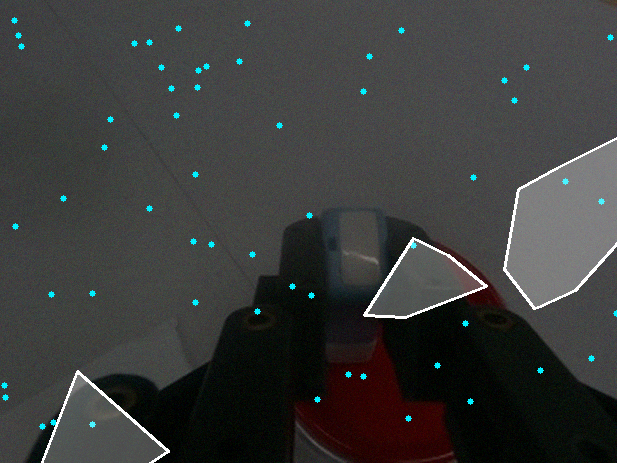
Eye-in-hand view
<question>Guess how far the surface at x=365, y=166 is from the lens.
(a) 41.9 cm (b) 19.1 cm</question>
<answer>(b)</answer>
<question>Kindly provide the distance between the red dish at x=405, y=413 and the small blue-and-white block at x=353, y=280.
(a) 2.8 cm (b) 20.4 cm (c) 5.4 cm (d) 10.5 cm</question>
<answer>(c)</answer>
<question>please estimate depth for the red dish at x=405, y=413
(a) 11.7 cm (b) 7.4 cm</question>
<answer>(a)</answer>
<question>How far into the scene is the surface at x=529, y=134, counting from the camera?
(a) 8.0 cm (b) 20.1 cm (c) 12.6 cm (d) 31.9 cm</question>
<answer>(b)</answer>
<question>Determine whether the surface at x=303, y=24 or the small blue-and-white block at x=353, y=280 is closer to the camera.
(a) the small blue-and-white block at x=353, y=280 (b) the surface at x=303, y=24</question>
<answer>(a)</answer>
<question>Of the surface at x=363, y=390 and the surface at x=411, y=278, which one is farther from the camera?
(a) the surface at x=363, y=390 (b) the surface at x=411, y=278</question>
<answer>(a)</answer>
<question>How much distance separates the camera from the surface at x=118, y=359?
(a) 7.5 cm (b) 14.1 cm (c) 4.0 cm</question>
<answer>(b)</answer>
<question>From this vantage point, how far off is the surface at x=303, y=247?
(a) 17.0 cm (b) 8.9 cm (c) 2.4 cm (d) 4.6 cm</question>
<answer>(b)</answer>
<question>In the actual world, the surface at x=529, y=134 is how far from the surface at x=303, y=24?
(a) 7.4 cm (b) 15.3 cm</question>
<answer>(b)</answer>
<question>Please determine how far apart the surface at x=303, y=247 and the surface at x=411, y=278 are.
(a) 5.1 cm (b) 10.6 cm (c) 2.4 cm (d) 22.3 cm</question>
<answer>(c)</answer>
